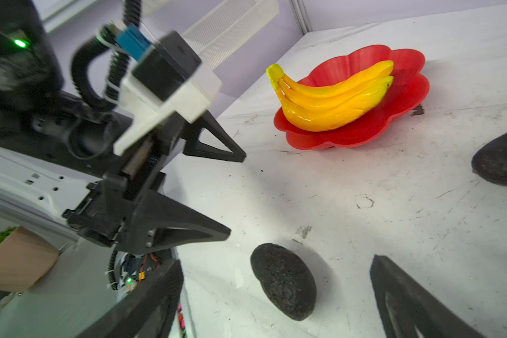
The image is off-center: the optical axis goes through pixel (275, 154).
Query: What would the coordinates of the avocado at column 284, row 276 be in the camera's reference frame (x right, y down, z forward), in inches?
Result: (0.4, 4.7, 8.2)
